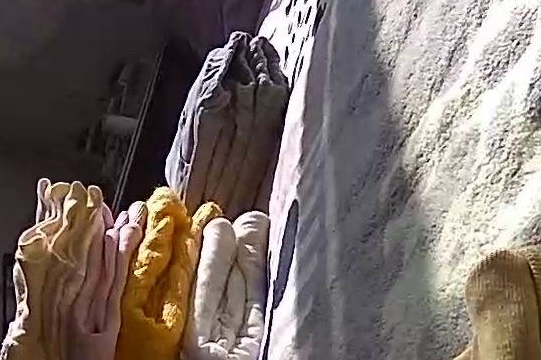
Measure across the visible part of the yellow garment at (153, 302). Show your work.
True size: about 4.6 cm
Edges: (123, 294), (187, 312)
Size in pixels = sqrt((187 - 123)^2 + (312 - 294)^2) = 66 px
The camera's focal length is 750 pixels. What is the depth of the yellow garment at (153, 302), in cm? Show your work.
Distance = focal length * true size / size in pixels = 750 * 4.6 / 66 = 52.3 cm
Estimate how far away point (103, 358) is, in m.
0.464
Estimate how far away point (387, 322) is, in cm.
25.1
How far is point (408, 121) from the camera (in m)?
0.277
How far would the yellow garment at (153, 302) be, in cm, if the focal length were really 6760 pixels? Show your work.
Distance = focal length * true size / size in pixels = 6760 * 4.6 / 66 = 471.2 cm
